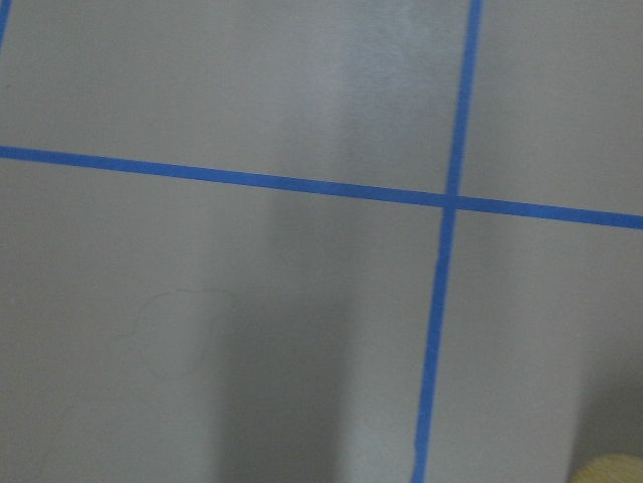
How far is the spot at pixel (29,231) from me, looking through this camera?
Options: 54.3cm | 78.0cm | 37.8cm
37.8cm
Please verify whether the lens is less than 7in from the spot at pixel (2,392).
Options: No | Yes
No
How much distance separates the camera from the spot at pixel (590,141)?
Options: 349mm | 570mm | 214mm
349mm
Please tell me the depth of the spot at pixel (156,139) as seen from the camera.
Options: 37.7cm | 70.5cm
37.7cm
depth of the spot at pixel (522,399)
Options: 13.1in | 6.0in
13.1in
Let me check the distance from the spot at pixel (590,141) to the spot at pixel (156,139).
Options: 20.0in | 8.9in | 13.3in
13.3in
